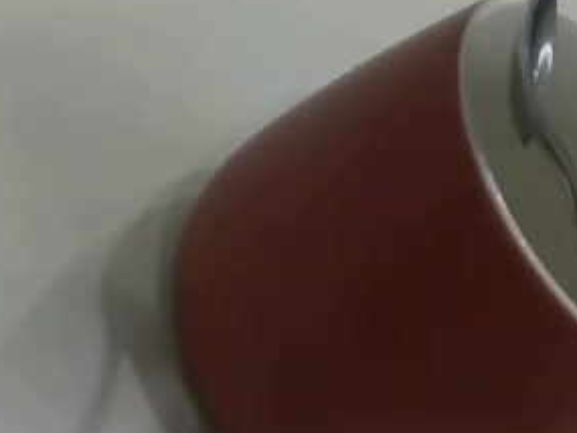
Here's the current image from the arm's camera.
I need to know: is the spot at pixel column 203, row 92 over 20 inches from the camera? Answer yes or no.
no
the depth at the spot at pixel column 270, row 112 in inches?
12.4
So how far away from us is the spot at pixel column 411, row 146 in this picture in inches?
8.3
What's the z-distance of the spot at pixel column 497, row 351 from the camera in inches?
8.3
I need the actual distance from the spot at pixel column 203, row 92 to the spot at pixel column 411, row 146, not the on-screen one. I need it in inches.
4.0
Say the depth of the spot at pixel column 492, row 134. I need it in inches.
8.6
the depth at the spot at pixel column 296, row 334 in inches?
9.0
